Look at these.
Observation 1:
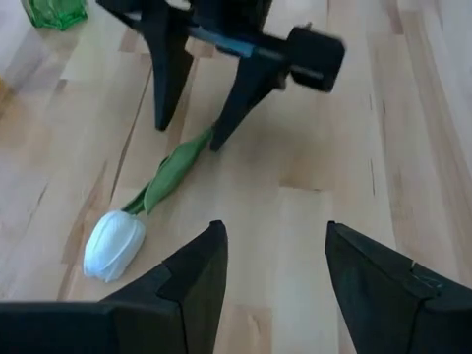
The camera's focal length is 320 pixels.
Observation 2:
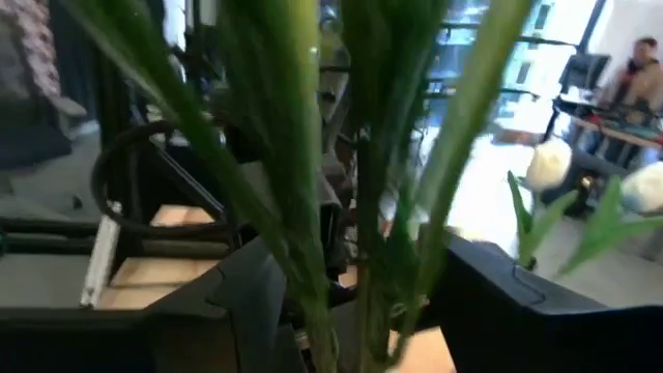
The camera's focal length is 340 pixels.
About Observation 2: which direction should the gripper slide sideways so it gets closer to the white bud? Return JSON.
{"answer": "right"}
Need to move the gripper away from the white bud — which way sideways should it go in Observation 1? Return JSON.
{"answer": "right"}
